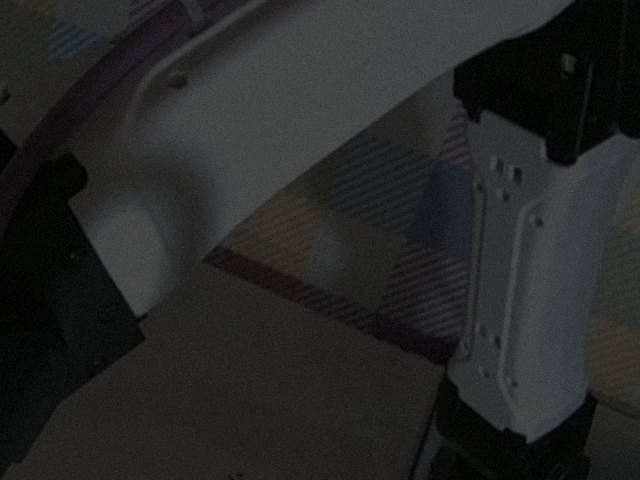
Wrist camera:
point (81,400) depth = 57.1 centimeters
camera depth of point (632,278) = 79.0 centimeters
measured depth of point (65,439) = 52.9 centimeters
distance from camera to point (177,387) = 62.1 centimeters
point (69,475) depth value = 50.0 centimeters
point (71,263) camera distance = 19.8 centimeters
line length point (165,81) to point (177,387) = 44.6 centimeters
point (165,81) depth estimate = 20.9 centimeters
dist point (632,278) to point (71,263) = 68.9 centimeters
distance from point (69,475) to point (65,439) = 3.5 centimeters
